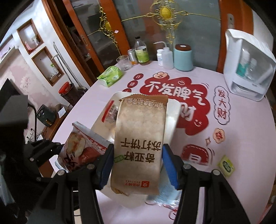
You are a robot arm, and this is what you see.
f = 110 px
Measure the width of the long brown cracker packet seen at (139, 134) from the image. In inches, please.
Around 2.1 in.
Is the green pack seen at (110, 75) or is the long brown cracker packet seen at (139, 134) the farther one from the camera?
The green pack.
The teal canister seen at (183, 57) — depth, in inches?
Around 16.8 in.
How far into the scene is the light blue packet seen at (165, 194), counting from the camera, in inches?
Around 8.2 in.
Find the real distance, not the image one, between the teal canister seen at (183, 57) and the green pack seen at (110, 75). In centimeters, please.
Around 41.5 cm.
